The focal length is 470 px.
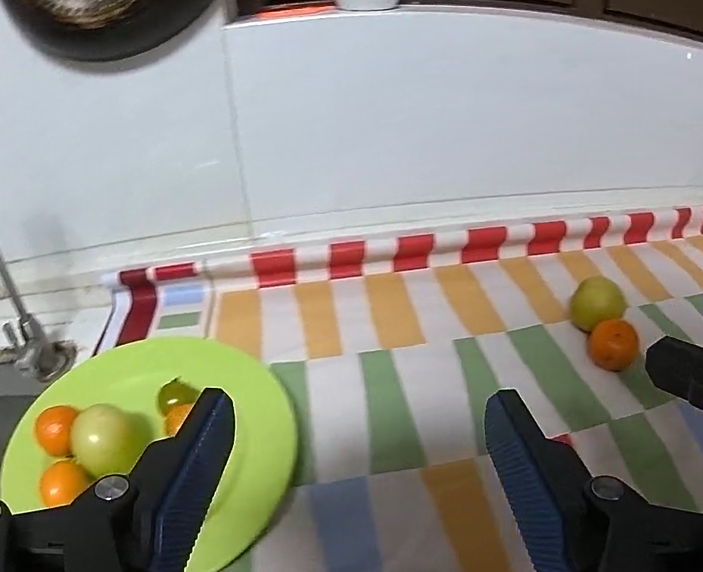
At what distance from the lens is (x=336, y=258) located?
43.9cm

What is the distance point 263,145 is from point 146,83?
4.76 inches

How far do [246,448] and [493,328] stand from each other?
0.223 meters

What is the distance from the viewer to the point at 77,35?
11.17 inches

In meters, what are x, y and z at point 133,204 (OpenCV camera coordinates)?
(-0.209, -0.077, 0.406)

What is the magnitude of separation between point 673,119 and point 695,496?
0.422 meters

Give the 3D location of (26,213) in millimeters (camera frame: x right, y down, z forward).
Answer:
(-333, -73, 388)

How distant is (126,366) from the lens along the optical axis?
34.0cm

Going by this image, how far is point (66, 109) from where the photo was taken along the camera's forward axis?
0.343 meters

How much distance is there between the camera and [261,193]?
421 millimetres

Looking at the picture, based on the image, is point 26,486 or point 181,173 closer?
point 26,486

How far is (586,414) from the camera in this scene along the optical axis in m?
0.292

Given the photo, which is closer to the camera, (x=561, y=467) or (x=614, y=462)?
(x=561, y=467)

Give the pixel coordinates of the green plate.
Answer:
[259,429]

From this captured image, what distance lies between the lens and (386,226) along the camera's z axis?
454mm

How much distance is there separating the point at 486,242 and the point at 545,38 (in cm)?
21.3

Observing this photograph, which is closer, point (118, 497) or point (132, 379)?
point (118, 497)

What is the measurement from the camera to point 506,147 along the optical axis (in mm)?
426
